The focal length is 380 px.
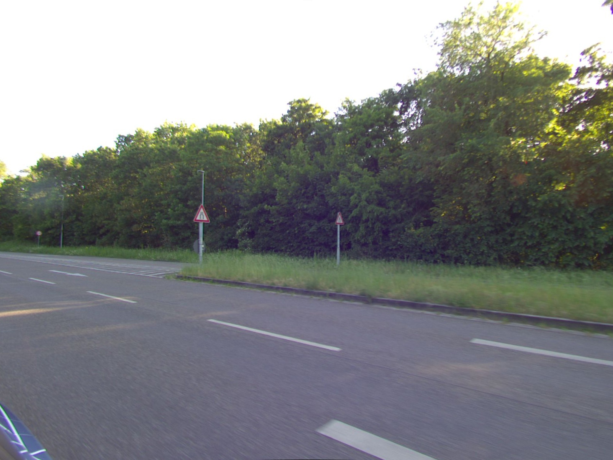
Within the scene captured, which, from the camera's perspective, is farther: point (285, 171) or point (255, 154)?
point (255, 154)

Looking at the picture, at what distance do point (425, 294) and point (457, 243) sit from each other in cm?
1557

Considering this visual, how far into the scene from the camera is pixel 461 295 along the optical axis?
7775 millimetres

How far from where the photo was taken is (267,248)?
35011 mm

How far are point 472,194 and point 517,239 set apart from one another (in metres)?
3.70

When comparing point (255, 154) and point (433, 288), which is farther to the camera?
point (255, 154)

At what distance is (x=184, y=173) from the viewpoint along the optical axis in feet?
136

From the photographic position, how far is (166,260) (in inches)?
1309

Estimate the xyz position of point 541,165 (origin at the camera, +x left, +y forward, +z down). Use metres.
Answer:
(-13.82, 22.37, -3.68)

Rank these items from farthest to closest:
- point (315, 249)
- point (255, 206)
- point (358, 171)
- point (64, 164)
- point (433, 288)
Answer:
point (64, 164), point (255, 206), point (315, 249), point (358, 171), point (433, 288)

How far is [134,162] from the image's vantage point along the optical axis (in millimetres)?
53910

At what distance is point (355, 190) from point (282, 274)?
14977 mm

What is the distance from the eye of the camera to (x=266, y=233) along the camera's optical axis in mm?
33868

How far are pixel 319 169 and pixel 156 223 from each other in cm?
2302

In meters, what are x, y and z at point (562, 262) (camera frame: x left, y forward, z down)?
(-13.66, 20.26, 1.69)

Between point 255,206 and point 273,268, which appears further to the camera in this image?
point 255,206

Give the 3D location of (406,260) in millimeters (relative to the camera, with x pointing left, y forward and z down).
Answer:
(-6648, 25433, 1965)

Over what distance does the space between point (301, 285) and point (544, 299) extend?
5891 millimetres

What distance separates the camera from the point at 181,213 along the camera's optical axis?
3980 cm

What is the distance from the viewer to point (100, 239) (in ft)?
193

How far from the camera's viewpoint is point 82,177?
198 feet

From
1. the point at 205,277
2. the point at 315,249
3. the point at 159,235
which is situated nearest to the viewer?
the point at 205,277

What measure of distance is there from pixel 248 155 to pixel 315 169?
21193 mm
